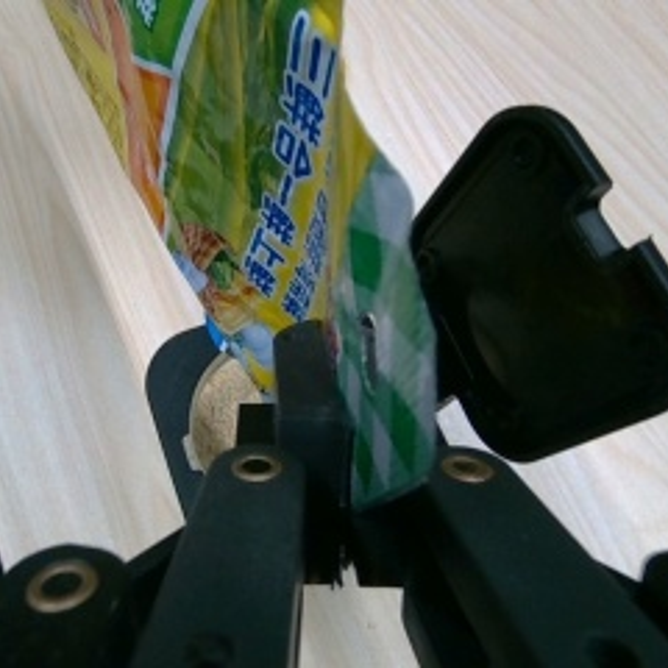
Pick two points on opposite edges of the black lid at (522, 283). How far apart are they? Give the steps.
Physical span: about 7.3 cm
Endpoints: (448, 172), (619, 426)
Apparent span = sqrt((619 - 448)^2 + (426 - 172)^2) = 306 px
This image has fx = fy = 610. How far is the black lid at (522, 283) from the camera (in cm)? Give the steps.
Distance = focal length * physical span / apparent span = 610 * 7.3 / 306 = 14.6 cm
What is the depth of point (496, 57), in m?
0.345
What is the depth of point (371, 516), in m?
0.081
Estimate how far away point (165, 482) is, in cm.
25.3
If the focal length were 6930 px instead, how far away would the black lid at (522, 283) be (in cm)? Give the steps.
Distance = focal length * physical span / apparent span = 6930 * 7.3 / 306 = 165.3 cm
